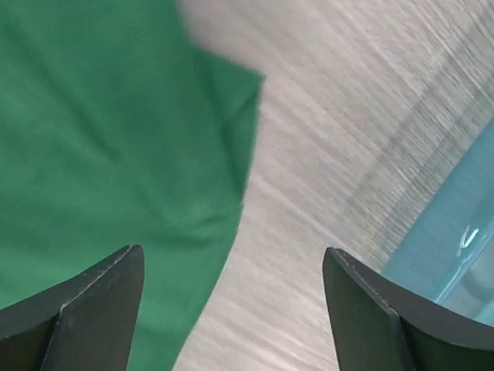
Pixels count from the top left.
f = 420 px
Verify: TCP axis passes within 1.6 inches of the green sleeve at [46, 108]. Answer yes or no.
No
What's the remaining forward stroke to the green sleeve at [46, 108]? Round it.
3 inches
